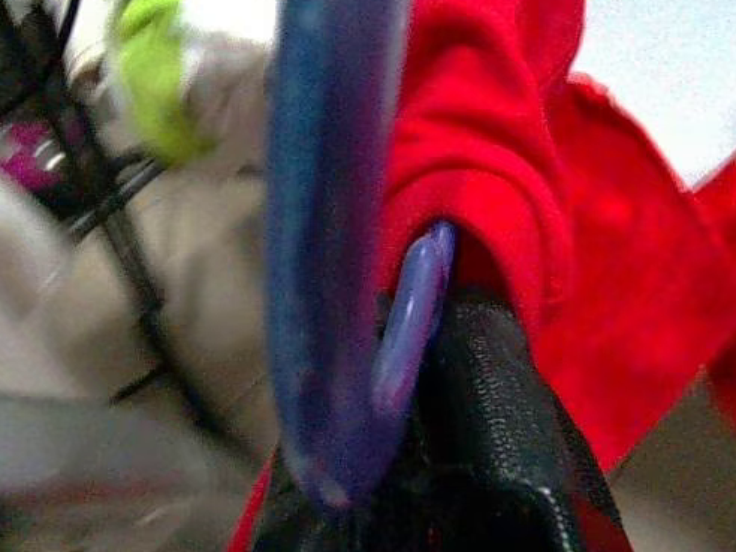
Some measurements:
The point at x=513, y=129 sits 10 centimetres from the camera.
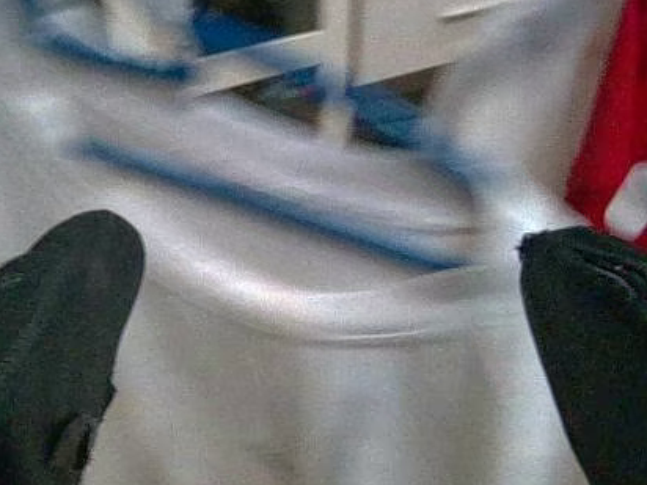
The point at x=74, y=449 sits 8 centimetres from the camera.
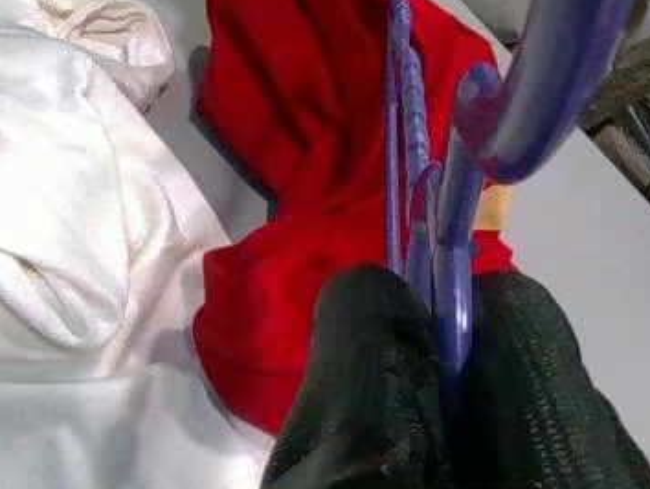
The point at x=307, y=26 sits 28 centimetres from the camera.
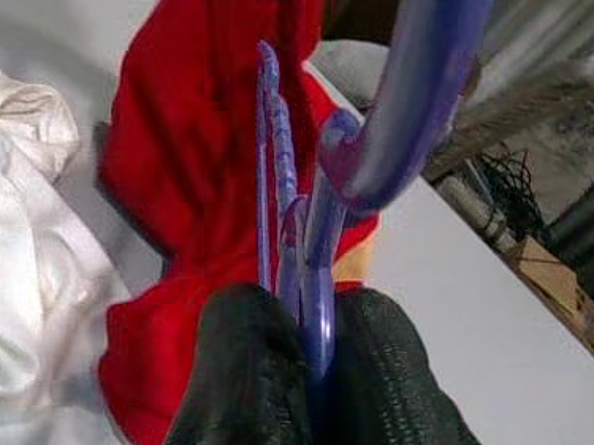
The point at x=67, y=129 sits 29 centimetres from the camera.
